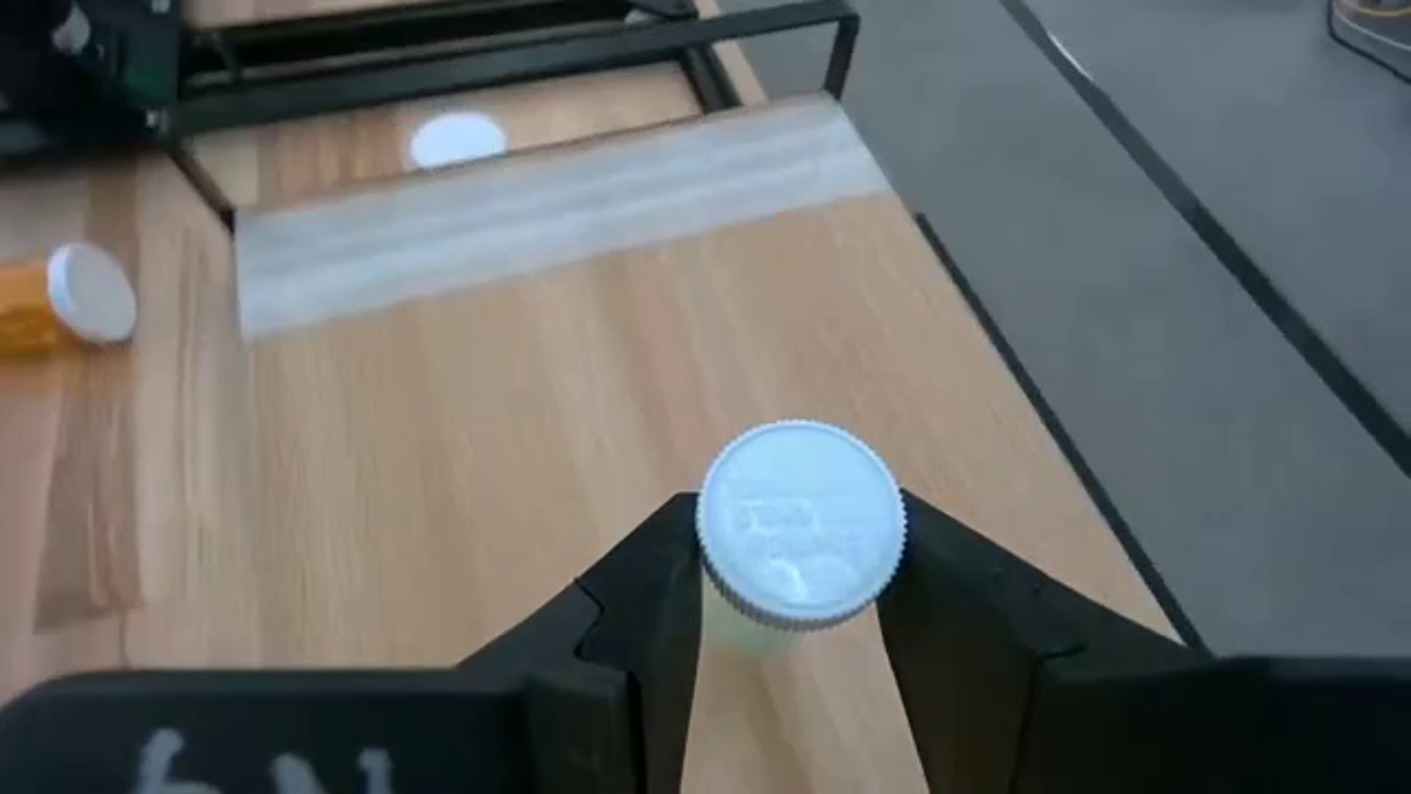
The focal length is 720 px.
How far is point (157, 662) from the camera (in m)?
0.280
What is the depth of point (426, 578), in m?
0.159
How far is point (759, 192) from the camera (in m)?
0.226
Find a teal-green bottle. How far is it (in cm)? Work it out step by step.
Position in the image: (799, 532)
Endpoints: (794, 420), (808, 631)
Size in the image = √((808 - 794)² + (631 - 420)²) = 211 px
Real size ≈ 2.6 cm
Depth = focal length · real size / size in the image = 720 · 2.6 / 211 = 8.9 cm
